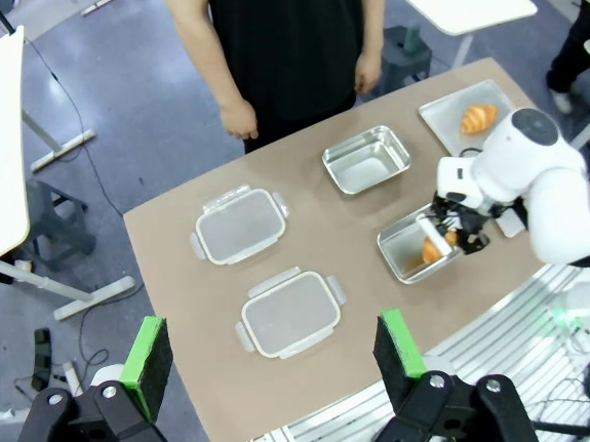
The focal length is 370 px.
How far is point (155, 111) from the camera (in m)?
2.110
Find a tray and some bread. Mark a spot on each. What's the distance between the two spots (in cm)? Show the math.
Tray: at (372, 157), depth ≈ 87.7 cm
Bread: at (480, 117), depth ≈ 84.2 cm
Difference across the image ≈ 31.9 cm
Depth difference = 87.7 − 84.2 = 3.5 cm
Total distance = √(difference across the image² + depth difference²) = √(31.9² + 3.5²) = 32.1 cm
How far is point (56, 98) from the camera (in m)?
2.251
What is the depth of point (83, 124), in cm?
213.1
